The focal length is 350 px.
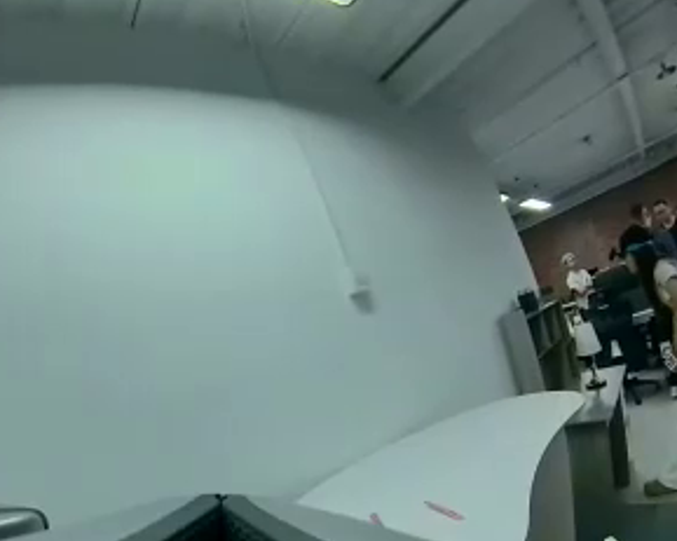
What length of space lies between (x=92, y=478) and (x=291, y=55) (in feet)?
6.44

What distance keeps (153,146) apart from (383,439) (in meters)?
1.22

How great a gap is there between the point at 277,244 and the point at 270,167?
0.32 meters

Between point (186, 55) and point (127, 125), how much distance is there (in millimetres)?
506

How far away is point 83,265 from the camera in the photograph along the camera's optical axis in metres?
0.72

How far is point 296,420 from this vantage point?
38.07 inches

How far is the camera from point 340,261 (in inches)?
52.04

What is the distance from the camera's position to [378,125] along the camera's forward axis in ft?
6.32

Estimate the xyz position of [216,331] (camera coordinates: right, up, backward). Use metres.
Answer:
(-0.322, -0.163, -0.905)

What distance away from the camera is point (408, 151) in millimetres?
2026

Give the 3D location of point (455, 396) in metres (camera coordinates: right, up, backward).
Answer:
(0.520, -0.523, -1.509)

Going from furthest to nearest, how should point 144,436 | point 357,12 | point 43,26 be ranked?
point 357,12, point 43,26, point 144,436

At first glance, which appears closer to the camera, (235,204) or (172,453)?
(172,453)

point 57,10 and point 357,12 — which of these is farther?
point 357,12

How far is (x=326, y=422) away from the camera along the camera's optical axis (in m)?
1.03

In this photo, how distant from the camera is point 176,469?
697 mm

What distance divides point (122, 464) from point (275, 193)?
979 mm

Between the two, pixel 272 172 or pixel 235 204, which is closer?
pixel 235 204

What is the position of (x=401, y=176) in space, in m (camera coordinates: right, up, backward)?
(0.326, 0.470, -1.856)

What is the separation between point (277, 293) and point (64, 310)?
61.5cm

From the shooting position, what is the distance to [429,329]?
1537 millimetres

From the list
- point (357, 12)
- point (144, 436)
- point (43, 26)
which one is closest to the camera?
point (144, 436)

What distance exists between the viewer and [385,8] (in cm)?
167.4
